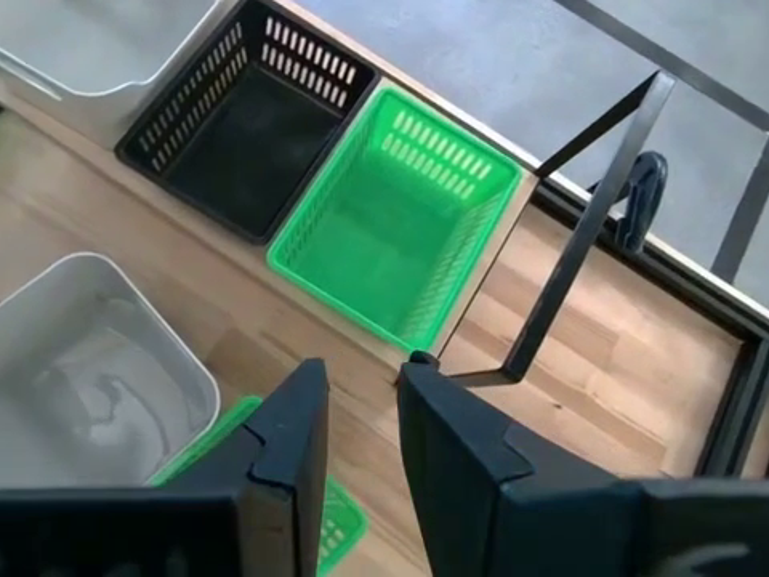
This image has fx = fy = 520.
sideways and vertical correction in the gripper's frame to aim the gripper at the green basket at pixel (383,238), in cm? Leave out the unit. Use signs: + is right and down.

[+4.2, +4.8]

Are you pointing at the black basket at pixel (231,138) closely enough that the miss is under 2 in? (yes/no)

No.

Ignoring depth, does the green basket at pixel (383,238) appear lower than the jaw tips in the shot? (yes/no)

No.

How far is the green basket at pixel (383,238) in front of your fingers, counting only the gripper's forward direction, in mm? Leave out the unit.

296

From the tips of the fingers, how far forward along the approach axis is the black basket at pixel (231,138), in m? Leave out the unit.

0.364

